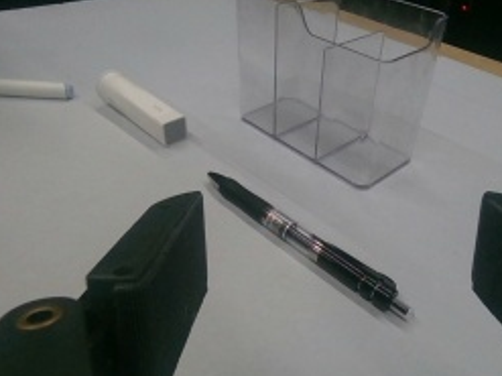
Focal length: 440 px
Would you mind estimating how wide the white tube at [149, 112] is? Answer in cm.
The true width of the white tube at [149, 112] is 2.4 centimeters.
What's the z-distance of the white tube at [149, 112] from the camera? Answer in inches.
The white tube at [149, 112] has a depth from the camera of 12.1 inches.
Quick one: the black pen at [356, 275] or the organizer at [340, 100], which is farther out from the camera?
Between the organizer at [340, 100] and the black pen at [356, 275], the more distant from the lens is the organizer.
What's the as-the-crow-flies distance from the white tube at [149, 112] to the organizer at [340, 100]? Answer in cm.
Taking depth into account, the white tube at [149, 112] and the organizer at [340, 100] are 13.7 centimeters apart.
